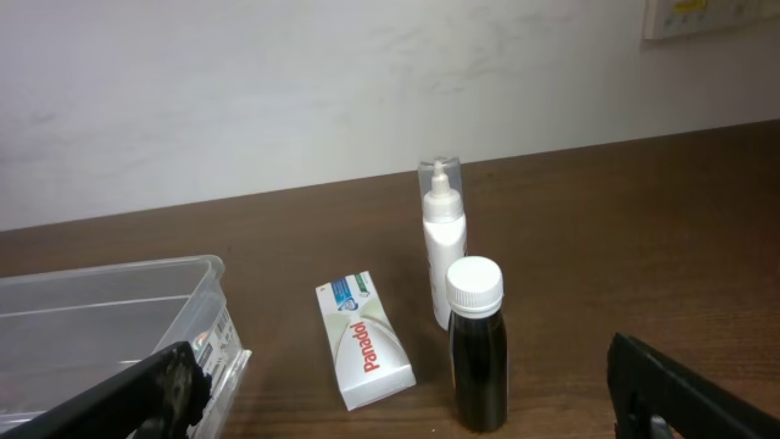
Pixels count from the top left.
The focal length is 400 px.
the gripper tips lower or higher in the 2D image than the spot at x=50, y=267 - Lower
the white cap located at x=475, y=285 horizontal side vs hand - Right
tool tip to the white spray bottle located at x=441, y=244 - 0.19 metres
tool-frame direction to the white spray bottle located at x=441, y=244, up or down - Down
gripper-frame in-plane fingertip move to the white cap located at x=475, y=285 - 0.05 metres to the right, 0.05 metres down
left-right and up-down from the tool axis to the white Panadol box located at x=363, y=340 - 0.02 metres to the left, 0.14 metres down
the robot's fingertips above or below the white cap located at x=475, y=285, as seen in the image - Below
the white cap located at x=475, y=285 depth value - 0.20 metres
